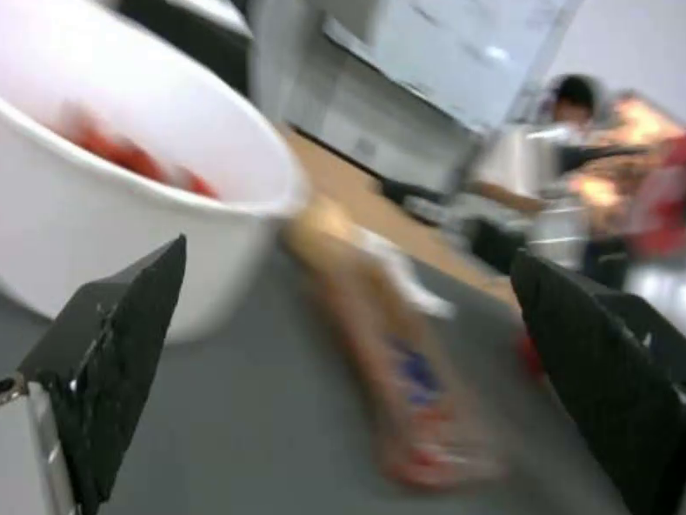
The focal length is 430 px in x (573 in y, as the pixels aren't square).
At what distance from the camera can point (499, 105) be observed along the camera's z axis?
3.40 meters

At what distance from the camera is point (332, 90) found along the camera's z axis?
307.5 cm

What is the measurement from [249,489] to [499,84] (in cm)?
350.4

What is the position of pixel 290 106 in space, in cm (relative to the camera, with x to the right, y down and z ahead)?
(-37.8, -81.6, 303.8)

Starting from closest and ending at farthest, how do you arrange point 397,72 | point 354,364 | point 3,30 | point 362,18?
point 3,30
point 354,364
point 362,18
point 397,72

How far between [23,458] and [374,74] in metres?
3.23

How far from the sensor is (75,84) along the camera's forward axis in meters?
0.33

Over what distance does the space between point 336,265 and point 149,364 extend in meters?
0.33

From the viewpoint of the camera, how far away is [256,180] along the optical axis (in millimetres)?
345

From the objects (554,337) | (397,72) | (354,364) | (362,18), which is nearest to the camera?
(554,337)

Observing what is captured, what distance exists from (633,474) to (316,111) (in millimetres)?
3148

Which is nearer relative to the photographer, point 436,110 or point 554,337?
point 554,337

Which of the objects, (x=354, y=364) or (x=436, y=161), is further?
(x=436, y=161)

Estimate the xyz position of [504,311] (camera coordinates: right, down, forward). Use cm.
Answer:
(26.5, 6.6, 71.1)

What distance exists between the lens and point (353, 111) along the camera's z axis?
319.1 centimetres

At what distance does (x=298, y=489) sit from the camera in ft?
0.82

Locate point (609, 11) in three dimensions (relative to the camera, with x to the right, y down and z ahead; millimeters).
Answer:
(1948, -1353, 3229)

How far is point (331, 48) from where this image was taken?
2947mm

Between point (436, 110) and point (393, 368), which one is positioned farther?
point (436, 110)

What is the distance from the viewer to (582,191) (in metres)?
0.32

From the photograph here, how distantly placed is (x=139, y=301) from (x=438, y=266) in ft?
2.05

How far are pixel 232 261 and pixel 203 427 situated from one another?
0.257 feet

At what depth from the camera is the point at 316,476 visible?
26.3cm
